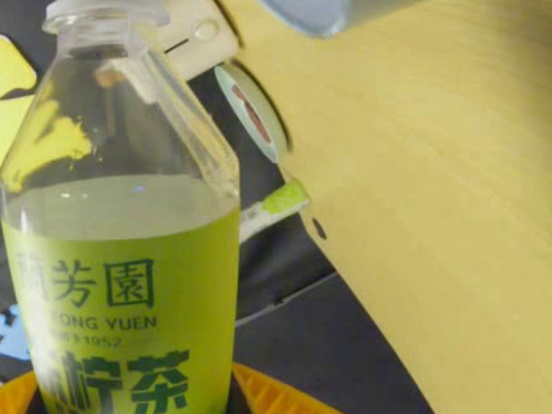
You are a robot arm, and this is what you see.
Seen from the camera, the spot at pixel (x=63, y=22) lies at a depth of eight centimetres.
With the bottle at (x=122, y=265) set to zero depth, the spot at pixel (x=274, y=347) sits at one hundred nine centimetres.
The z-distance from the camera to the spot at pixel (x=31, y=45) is sixty-five centimetres.
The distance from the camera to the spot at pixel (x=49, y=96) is eight centimetres.
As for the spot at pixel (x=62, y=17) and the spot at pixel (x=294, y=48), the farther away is the spot at pixel (x=294, y=48).
